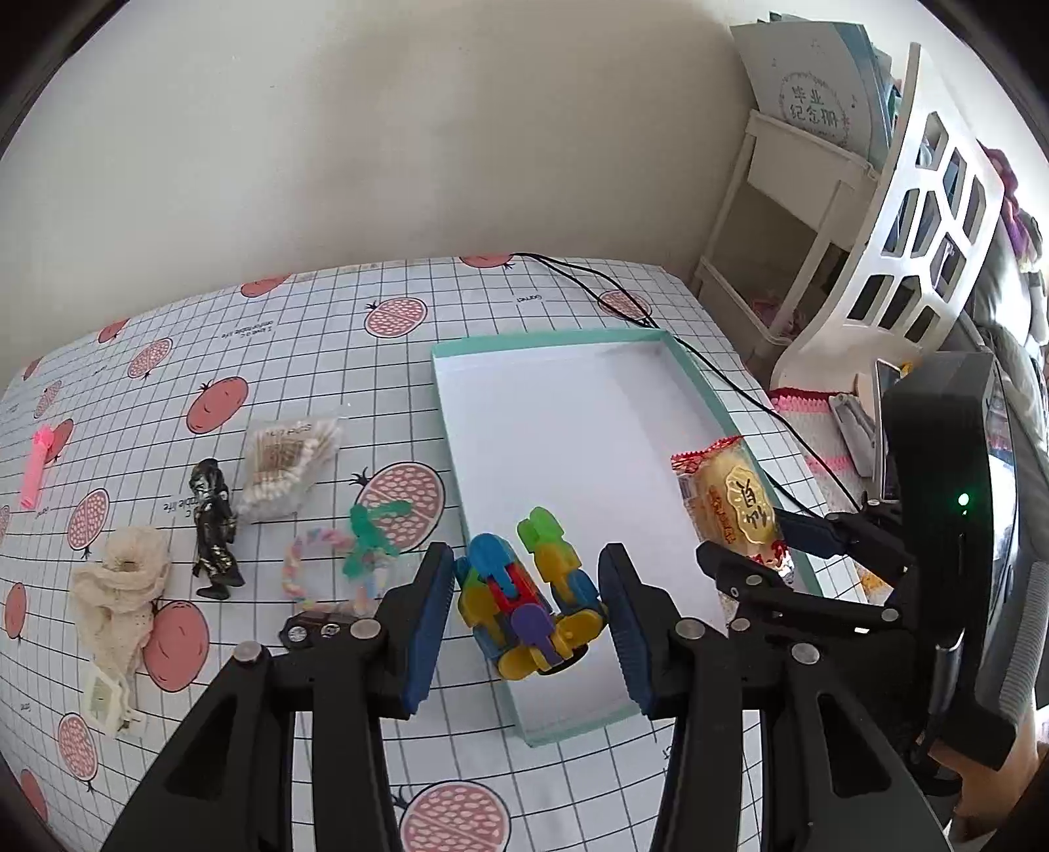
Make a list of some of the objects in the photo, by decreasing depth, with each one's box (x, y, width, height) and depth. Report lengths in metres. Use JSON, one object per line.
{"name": "white shallow box", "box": [433, 329, 305, 416], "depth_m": 0.322}
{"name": "green plastic toy", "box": [342, 500, 70, 79], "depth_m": 0.230}
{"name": "beaded bracelet", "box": [282, 528, 75, 82], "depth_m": 0.228}
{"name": "black figurine", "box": [189, 458, 56, 142], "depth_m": 0.208}
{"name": "wrapped snack", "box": [671, 436, 118, 135], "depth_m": 0.180}

